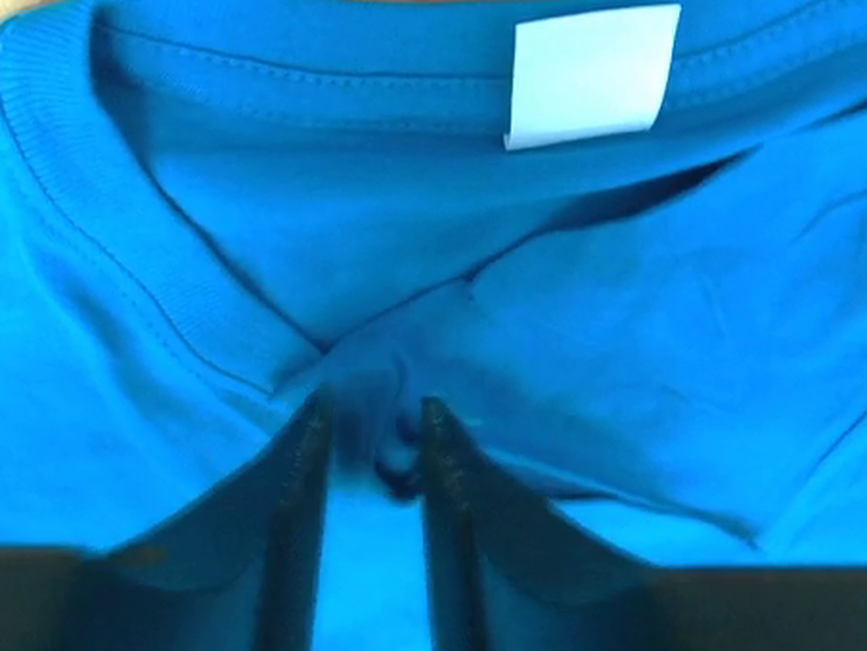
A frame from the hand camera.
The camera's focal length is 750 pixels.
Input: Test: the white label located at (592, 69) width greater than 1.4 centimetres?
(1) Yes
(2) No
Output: (1) Yes
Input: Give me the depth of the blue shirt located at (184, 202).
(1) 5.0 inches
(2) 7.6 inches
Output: (1) 5.0 inches
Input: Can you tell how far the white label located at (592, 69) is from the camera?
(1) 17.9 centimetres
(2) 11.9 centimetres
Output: (2) 11.9 centimetres
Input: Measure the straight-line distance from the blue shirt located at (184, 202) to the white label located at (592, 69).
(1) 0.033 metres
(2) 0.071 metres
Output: (2) 0.071 metres
